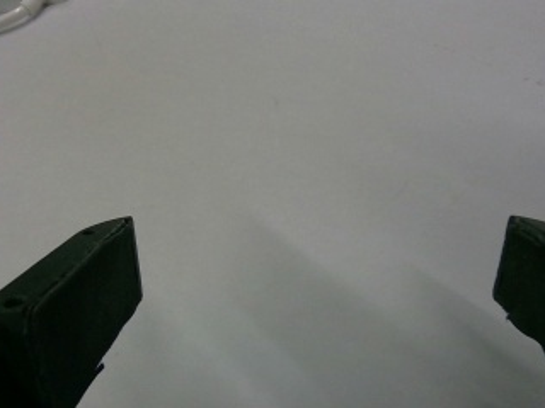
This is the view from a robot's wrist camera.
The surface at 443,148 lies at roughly 6 inches from the camera.
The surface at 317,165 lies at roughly 7 inches from the camera.
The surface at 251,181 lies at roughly 7 inches from the camera.
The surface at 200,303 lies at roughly 6 inches from the camera.
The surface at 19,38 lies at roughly 11 inches from the camera.
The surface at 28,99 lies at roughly 9 inches from the camera.
